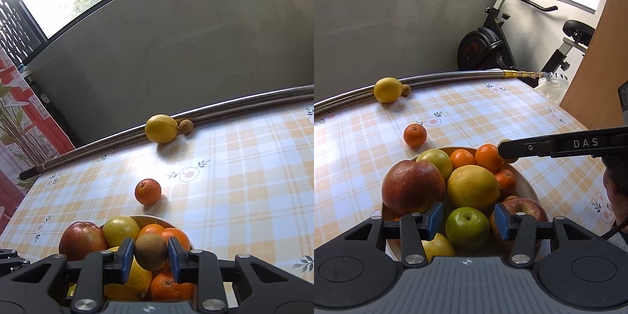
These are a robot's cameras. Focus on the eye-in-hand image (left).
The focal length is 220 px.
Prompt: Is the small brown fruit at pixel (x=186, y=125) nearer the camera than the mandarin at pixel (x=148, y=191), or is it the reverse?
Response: the mandarin

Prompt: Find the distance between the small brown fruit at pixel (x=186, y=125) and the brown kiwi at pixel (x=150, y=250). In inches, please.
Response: 12.6 in

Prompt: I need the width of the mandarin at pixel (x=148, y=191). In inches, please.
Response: 1.5 in

